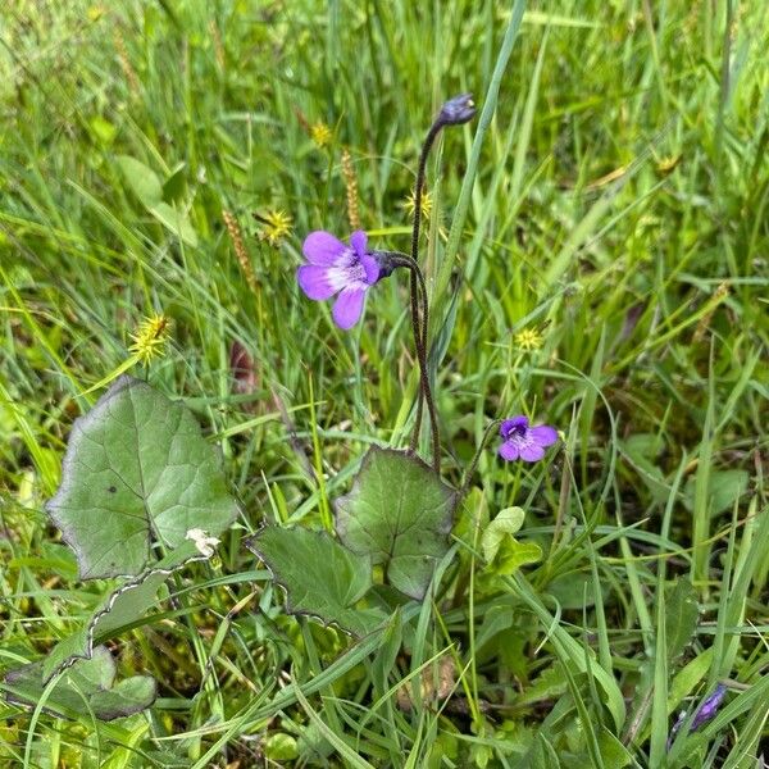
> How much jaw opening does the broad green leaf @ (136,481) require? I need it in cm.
About 4.5 centimetres, judging by the image.
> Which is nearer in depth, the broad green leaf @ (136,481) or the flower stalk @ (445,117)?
The nearer one is the flower stalk.
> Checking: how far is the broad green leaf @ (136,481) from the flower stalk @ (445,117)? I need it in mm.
Just about 113 millimetres.
